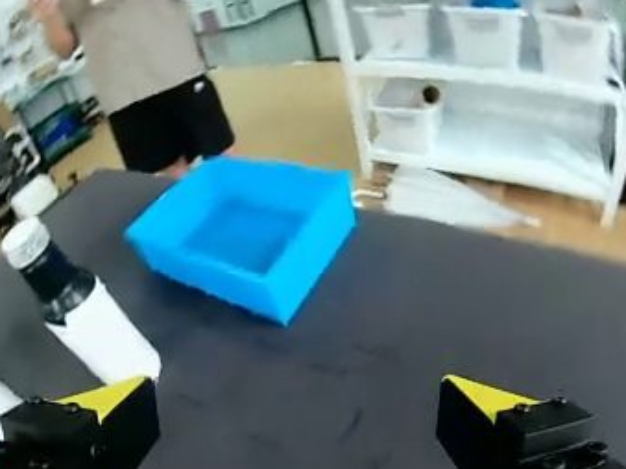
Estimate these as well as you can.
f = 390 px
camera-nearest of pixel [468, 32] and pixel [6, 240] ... pixel [6, 240]
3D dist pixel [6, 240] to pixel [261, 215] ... 33.0 centimetres
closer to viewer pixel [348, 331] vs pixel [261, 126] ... pixel [348, 331]
